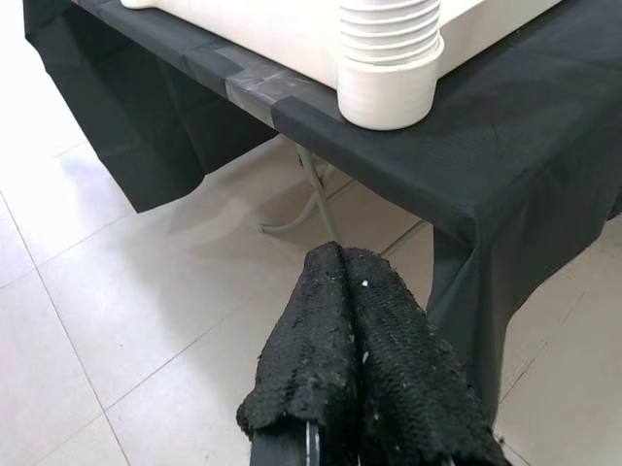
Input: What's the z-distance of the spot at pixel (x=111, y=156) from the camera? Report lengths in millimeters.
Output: approx. 984mm
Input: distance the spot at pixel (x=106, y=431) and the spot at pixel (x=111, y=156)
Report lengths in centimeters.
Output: approx. 64cm
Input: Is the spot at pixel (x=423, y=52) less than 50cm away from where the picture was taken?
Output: yes
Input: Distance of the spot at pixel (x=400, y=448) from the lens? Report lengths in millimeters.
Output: approx. 55mm
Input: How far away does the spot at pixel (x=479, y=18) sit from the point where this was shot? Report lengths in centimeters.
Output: approx. 26cm
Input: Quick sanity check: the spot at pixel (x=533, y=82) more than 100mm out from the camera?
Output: yes
